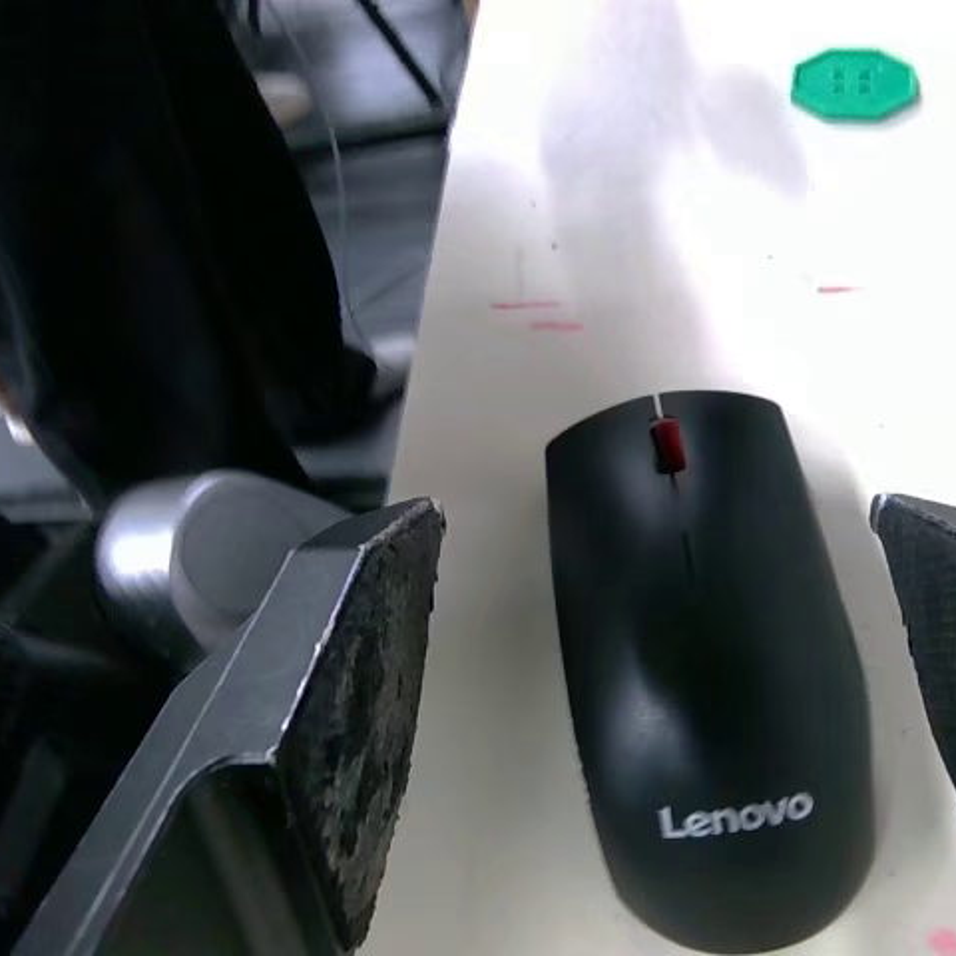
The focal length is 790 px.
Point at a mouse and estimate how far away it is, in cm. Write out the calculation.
Pixel: (710, 652)
Endpoints: (567, 699), (855, 645)
Apparent span = sqrt((855 - 567)^2 + (699 - 645)^2) = 293 px
Actual span ≈ 6.0 cm
Depth = focal length * actual span / apparent span = 790 * 6.0 / 293 = 16.2 cm
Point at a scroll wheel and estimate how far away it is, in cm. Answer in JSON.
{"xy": [670, 449], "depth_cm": 17.5}
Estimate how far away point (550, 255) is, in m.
0.26
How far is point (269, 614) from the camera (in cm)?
6.8
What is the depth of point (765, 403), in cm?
18.9
